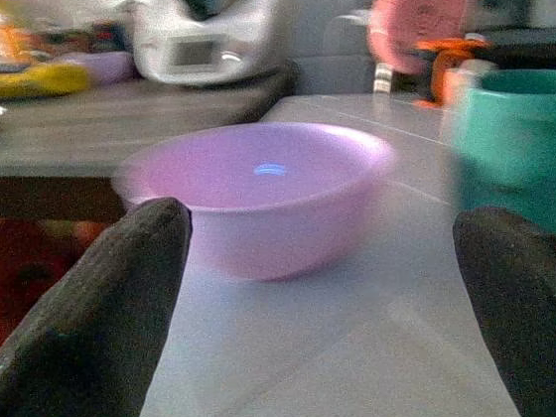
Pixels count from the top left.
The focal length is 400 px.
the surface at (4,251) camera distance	910 mm
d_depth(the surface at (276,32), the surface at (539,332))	738 mm
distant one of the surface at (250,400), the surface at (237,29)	the surface at (237,29)
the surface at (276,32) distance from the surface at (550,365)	834 mm
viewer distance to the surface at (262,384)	158 mm
